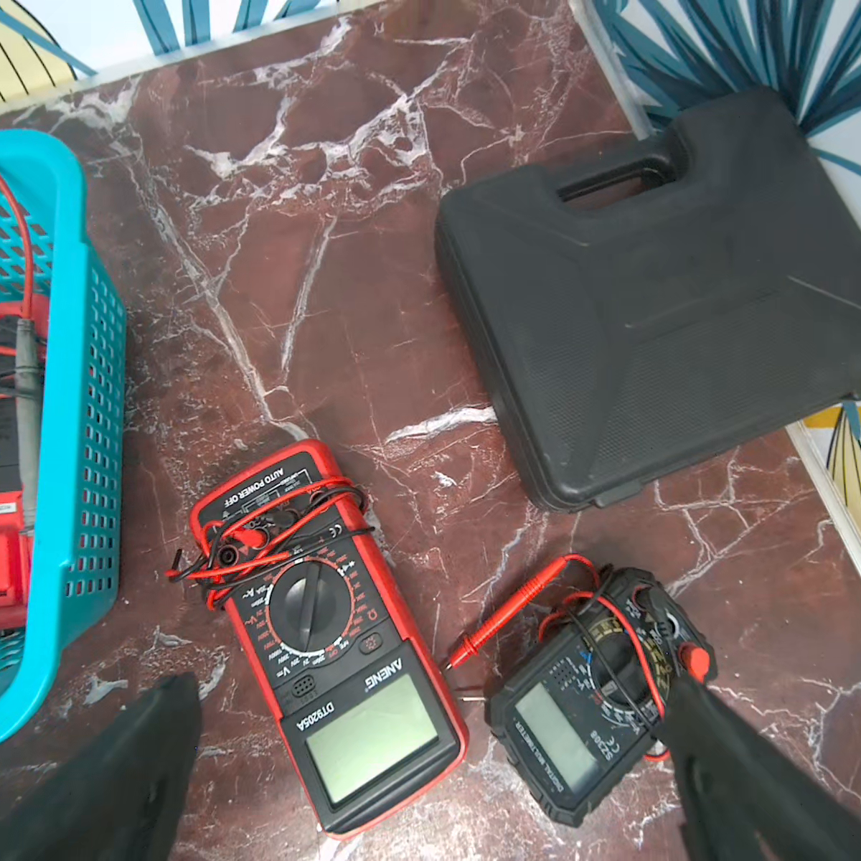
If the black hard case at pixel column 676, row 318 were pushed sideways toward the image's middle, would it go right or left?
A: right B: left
B
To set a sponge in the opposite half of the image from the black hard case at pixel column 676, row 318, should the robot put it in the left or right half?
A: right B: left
B
